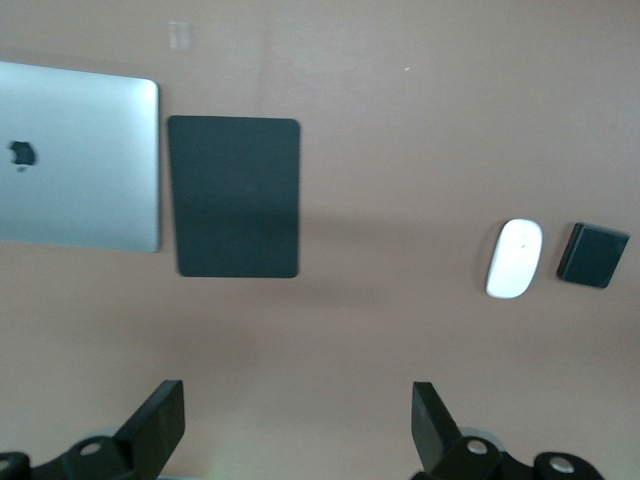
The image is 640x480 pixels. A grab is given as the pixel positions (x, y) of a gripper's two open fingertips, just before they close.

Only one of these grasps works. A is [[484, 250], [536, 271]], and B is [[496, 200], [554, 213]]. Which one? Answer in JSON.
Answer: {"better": "A", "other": "misses"}

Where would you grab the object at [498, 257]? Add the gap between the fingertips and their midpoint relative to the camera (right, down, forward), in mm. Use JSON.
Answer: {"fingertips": [[482, 254], [539, 261]], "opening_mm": 86, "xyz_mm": [262, 19, 538]}

